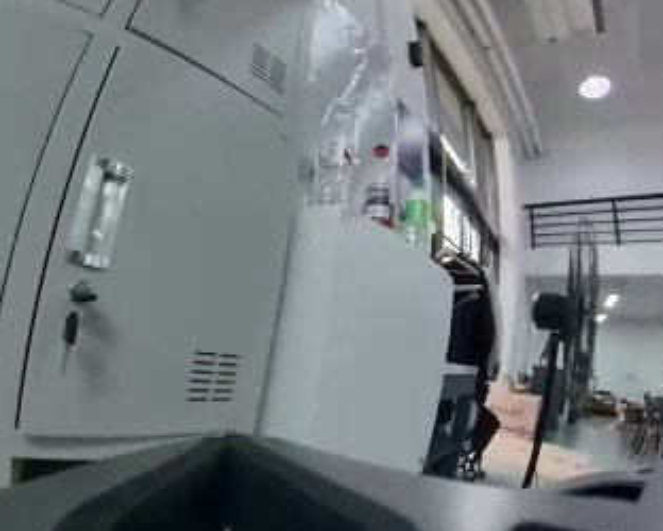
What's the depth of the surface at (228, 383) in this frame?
36 centimeters
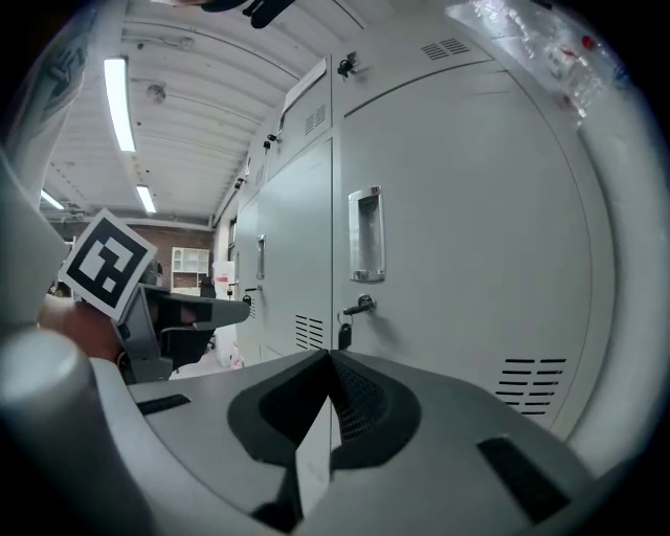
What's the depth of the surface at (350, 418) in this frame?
7 centimeters
